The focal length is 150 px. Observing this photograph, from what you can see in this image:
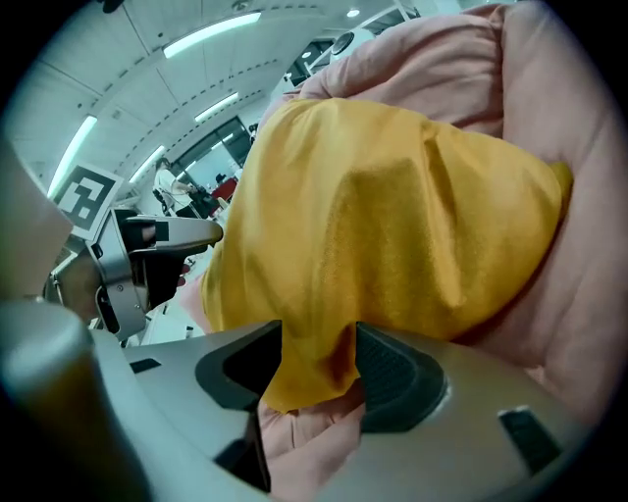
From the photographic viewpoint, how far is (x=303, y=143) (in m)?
0.121

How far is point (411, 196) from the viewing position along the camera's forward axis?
89 mm

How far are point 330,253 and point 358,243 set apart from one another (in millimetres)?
21

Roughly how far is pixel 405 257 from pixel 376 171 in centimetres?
6.1

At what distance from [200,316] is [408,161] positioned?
55.4 cm

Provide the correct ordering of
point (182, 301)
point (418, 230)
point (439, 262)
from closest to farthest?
1. point (439, 262)
2. point (418, 230)
3. point (182, 301)

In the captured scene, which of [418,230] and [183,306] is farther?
[183,306]

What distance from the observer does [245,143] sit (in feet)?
13.327

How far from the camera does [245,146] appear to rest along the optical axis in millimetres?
4089

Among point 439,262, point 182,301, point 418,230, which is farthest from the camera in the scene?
point 182,301

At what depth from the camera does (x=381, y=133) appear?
0.262 feet

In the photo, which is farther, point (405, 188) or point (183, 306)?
point (183, 306)

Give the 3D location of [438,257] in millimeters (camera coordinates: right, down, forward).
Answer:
(66, 3, 68)

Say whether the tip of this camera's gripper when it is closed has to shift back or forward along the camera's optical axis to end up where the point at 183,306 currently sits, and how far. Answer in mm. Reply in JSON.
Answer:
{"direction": "forward", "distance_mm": 252}

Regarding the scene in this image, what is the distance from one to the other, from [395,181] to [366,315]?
3.95 inches

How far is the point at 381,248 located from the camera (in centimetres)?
10.6

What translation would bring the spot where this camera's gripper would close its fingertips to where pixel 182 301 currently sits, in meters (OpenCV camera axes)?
(-0.413, 0.103, 0.251)

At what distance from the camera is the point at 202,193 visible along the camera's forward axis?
198.5 cm

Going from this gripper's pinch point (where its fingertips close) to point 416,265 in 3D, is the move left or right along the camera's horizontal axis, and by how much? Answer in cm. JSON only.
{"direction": "right", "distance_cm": 7.6}

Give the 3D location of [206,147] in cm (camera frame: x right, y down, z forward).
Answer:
(-353.3, -335.7, 354.8)

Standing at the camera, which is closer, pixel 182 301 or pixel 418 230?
pixel 418 230

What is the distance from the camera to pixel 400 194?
9.4cm

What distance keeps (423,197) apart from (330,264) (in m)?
0.077

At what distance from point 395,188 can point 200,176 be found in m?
5.702

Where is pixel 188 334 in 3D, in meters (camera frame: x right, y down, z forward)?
(-1.318, 0.861, 1.135)

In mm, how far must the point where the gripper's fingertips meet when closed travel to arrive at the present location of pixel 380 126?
151

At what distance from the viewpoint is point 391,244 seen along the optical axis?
0.101 m
